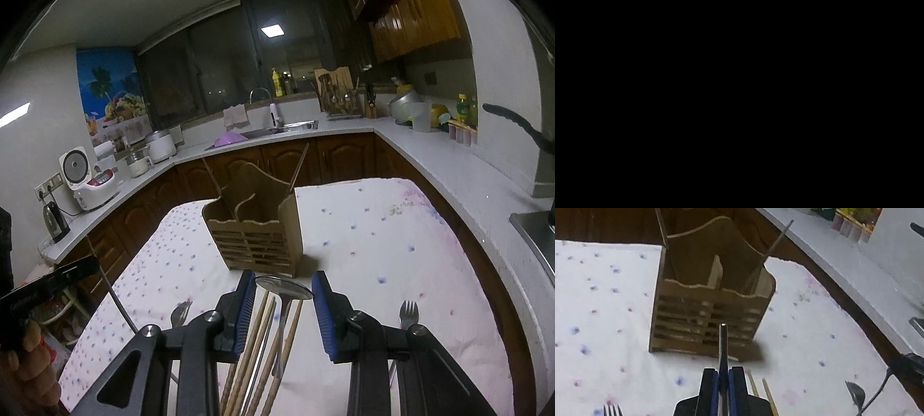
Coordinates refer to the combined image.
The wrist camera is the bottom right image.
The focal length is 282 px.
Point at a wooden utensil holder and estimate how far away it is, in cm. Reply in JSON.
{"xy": [711, 305], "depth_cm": 34.9}
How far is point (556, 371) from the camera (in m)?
0.299
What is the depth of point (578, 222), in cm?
116.8
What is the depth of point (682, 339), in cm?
37.6
